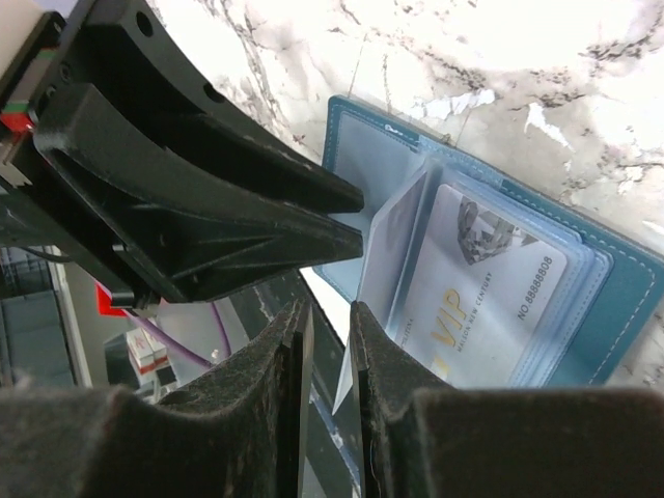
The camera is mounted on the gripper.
For my depth test, please say which of the silver VIP credit card at (485, 301) and pixel (48, 128) is the farther object.
[A] the silver VIP credit card at (485, 301)
[B] pixel (48, 128)
-> [A] the silver VIP credit card at (485, 301)
Say the depth of pixel (106, 109).
[A] 79 millimetres
[B] 129 millimetres
-> [B] 129 millimetres
Work out how far pixel (552, 101) is from the camera's viewpoint.
[A] 136 millimetres
[B] 68 millimetres
-> [A] 136 millimetres
Could you work out the distance between the silver VIP credit card at (485, 301) and pixel (552, 101)?
[A] 22 millimetres
[B] 40 millimetres
[C] 12 millimetres
[D] 74 millimetres
-> [D] 74 millimetres
